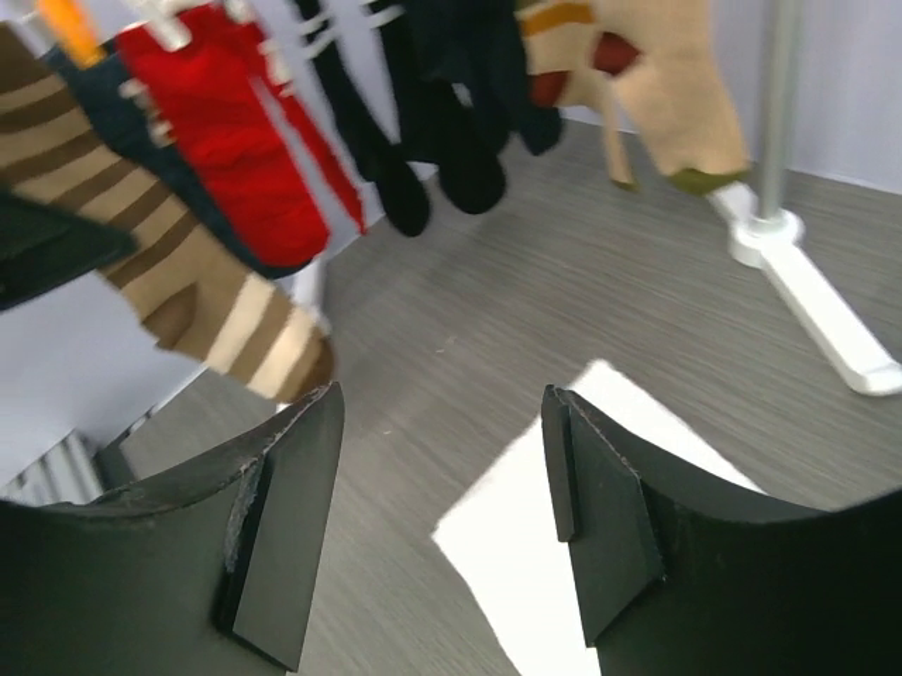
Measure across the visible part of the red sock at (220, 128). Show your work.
True size ≈ 20.6 cm
Edge pixels: (181, 49), (289, 265)
Size in pixels = √((289 − 181)² + (265 − 49)²) = 241 px
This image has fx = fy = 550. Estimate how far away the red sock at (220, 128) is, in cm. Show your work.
Distance = focal length × true size ÷ size in pixels = 550 × 20.6 ÷ 241 = 47.0 cm
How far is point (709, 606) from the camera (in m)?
0.060
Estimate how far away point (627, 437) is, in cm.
10.8
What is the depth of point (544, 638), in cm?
34.0
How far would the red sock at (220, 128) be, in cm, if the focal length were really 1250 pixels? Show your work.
Distance = focal length × true size ÷ size in pixels = 1250 × 20.6 ÷ 241 = 106.8 cm
